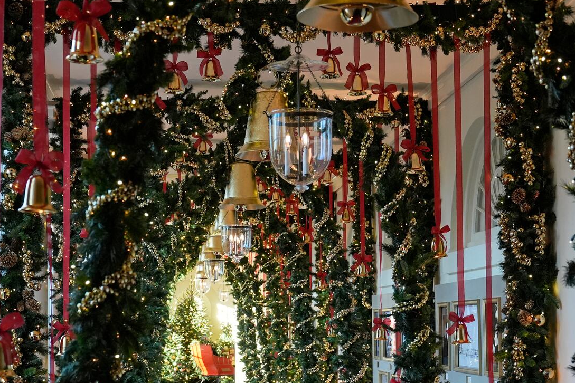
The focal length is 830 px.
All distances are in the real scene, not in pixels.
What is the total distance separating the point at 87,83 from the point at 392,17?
712 centimetres

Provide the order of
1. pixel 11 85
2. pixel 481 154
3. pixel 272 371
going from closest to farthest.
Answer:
1. pixel 11 85
2. pixel 481 154
3. pixel 272 371

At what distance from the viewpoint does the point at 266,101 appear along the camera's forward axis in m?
5.09

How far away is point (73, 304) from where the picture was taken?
9.95 ft

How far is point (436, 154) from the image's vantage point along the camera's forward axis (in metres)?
6.10

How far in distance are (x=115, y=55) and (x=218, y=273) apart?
38.5 feet

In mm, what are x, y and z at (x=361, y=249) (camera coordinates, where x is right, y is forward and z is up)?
(739, 8160, -574)

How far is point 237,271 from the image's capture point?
52.8 feet

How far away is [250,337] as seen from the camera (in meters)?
17.3

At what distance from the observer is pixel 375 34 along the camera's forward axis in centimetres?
515

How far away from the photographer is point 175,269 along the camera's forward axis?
1215 cm

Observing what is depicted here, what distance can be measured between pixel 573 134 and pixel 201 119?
12.3 ft

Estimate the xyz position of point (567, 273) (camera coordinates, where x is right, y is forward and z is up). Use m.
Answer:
(1.11, 3.25, -0.33)

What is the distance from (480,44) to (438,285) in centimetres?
404

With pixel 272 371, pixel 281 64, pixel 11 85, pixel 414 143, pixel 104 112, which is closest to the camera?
pixel 104 112

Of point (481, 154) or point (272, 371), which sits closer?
point (481, 154)

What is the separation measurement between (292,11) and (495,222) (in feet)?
10.2

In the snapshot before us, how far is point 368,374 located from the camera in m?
9.00

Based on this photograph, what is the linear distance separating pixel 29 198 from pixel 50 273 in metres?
2.59

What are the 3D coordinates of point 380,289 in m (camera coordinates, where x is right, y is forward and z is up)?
(1.18, 10.40, -1.24)

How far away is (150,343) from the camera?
10.9 m

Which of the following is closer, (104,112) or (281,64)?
(104,112)

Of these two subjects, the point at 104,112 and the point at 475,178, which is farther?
the point at 475,178
